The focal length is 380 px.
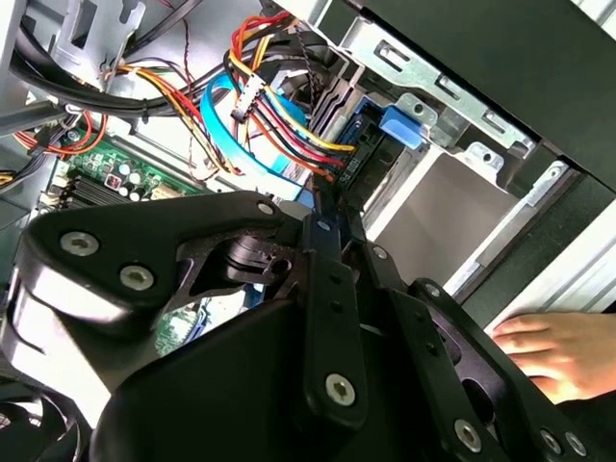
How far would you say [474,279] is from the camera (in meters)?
0.167

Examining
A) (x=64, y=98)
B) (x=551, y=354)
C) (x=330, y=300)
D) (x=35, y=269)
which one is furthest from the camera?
(x=551, y=354)

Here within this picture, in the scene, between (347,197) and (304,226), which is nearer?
(304,226)

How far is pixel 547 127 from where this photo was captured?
137 millimetres

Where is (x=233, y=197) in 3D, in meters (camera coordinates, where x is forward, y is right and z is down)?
(0.108, -0.021, -0.009)

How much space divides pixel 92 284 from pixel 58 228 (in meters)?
0.015

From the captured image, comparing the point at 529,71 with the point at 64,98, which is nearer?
the point at 529,71

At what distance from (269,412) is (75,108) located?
0.263m

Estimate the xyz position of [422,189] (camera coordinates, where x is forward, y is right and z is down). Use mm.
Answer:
(288, 87, -30)

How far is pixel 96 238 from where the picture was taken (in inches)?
2.81

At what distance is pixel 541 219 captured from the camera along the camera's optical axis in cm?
15.2

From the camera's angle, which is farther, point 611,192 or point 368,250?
point 611,192

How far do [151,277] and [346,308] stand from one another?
0.041 meters

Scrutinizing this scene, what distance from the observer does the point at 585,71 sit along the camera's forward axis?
0.423 feet

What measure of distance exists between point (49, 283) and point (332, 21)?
0.112 metres

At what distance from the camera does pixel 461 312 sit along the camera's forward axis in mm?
116

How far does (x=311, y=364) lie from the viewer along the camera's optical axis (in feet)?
0.215

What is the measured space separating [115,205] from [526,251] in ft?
0.503

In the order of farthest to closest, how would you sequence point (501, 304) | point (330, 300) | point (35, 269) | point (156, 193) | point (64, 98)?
1. point (156, 193)
2. point (64, 98)
3. point (501, 304)
4. point (330, 300)
5. point (35, 269)

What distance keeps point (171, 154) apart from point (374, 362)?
271 millimetres

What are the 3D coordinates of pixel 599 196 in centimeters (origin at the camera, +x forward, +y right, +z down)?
(14.8, 11.5, -1.3)

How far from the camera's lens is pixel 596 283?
381 mm

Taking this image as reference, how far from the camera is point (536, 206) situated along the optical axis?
15.5 centimetres
